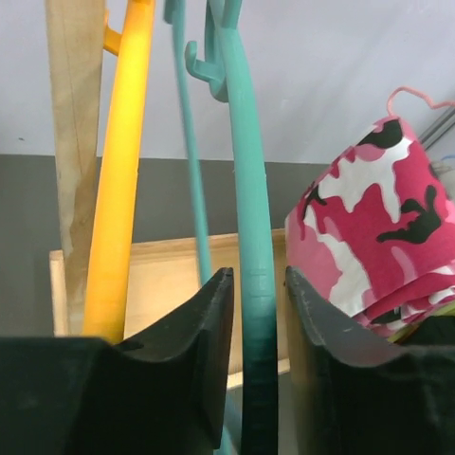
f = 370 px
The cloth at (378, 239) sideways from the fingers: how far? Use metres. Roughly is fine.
The left-right offset of the cloth at (378, 239) with respect to the end effector is 0.14 m right.
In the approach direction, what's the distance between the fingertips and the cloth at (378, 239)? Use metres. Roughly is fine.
Measured along the approach axis, the fingertips are short of the cloth at (378, 239) by 0.18 m.
